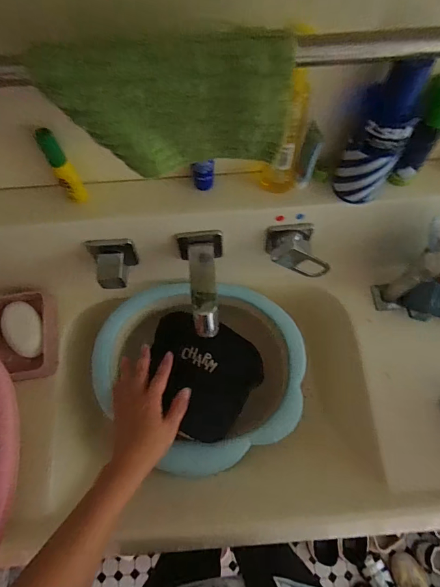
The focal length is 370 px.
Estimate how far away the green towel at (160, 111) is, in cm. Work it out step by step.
Endpoints: (29, 77), (295, 55)
Physical size ≈ 20.0 cm
Apparent size = √((295 − 29)² + (77 − 55)²) = 267 px
Distance = focal length × physical size ÷ apparent size = 370 × 20.0 ÷ 267 = 27.7 cm
